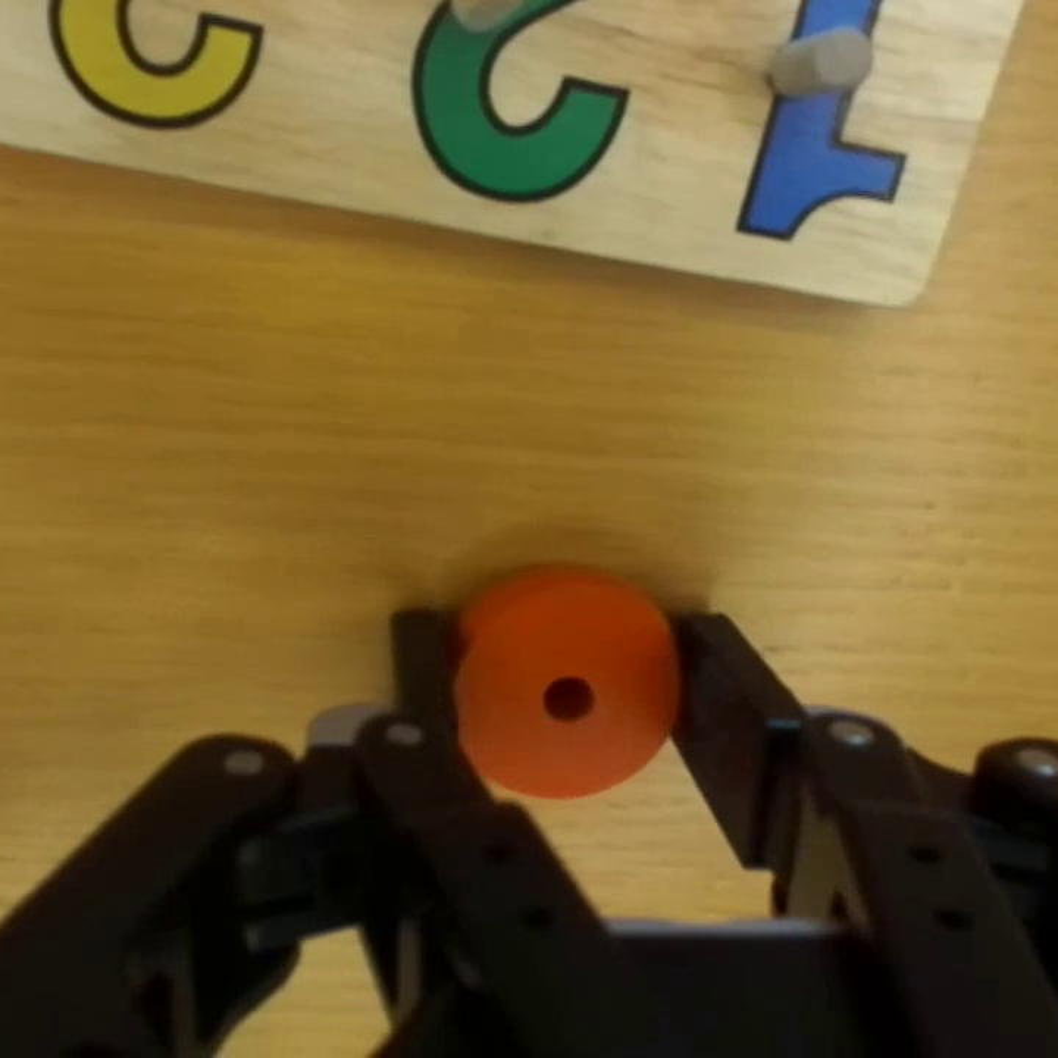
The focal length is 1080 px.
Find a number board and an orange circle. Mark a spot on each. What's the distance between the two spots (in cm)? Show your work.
Number board: pixel (335, 110), depth ≈ 13.3 cm
Orange circle: pixel (566, 661), depth ≈ 15.9 cm
Difference in the image plane ≈ 7.8 cm
Depth difference = 15.9 - 13.3 = 2.6 cm
Straight-line distance = sqrt(difference in the image plane^2 + depth difference^2) = sqrt(7.8^2 + 2.6^2) = 8.2 cm
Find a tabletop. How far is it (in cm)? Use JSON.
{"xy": [12, 440], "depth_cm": 15.6}
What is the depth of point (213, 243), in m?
0.149
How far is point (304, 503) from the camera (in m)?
0.161
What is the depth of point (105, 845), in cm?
10.4
